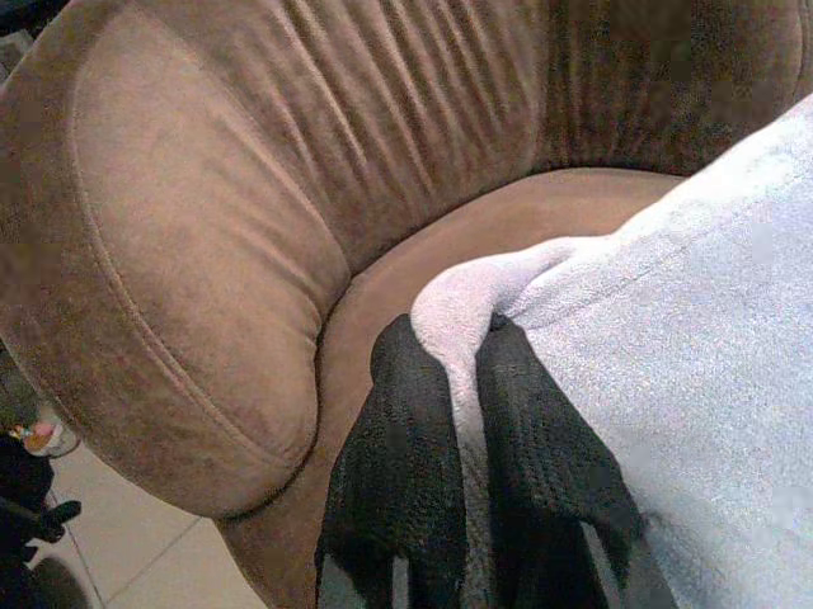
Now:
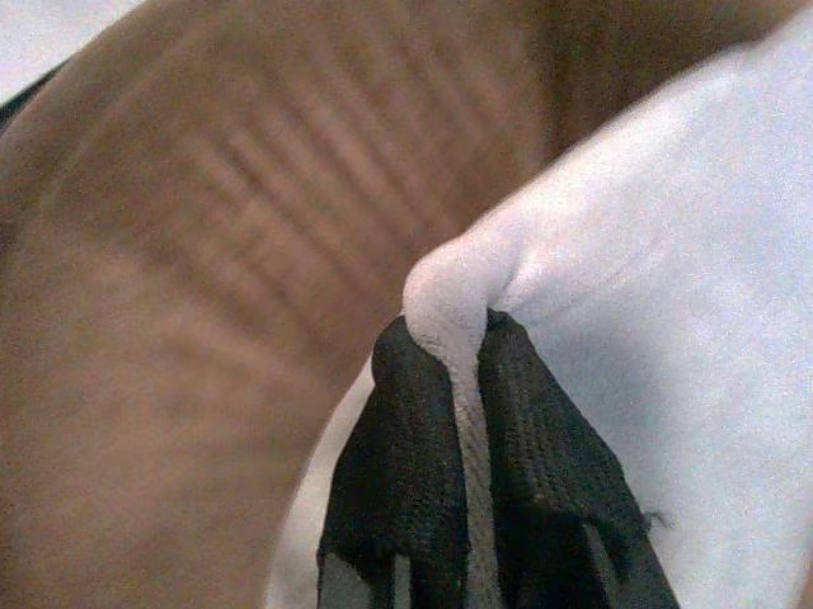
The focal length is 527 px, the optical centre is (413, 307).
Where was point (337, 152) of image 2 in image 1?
[369, 17]
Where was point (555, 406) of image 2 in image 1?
on the gripper
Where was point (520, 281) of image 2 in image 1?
moved
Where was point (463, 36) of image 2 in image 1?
out of view
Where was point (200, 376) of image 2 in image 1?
[230, 150]
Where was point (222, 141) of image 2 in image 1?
out of view
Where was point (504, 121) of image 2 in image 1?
[512, 25]
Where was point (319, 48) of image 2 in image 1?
out of view
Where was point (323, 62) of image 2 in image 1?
out of view
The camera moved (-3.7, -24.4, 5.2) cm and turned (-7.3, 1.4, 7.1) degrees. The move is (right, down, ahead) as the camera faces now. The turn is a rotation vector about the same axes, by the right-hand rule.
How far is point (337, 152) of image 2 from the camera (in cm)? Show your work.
Same point in image 1: (369, 17)
Lens distortion: small
Corrected for the turn = (369, 17) rotated by (7.3, -1.4, -7.1) degrees = (309, -69)
Disparity in y = -69 − 152 = -221 px
Pixels from centre = -69 − 307 = -376 px
Depth = (focal length × move down − pixels from centre × move ahead) ÷ disparity = (527 × (-24.4) − (-376) × 5.2) ÷ (-221) = (-12858.8 − (-1955.2)) ÷ (-221) = -10903.6 ÷ (-221) = 49.3 cm
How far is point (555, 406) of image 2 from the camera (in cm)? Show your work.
Same point in image 1: it moves with the camera, so can't triangulate
Estimated depth ≈ 7.0 cm
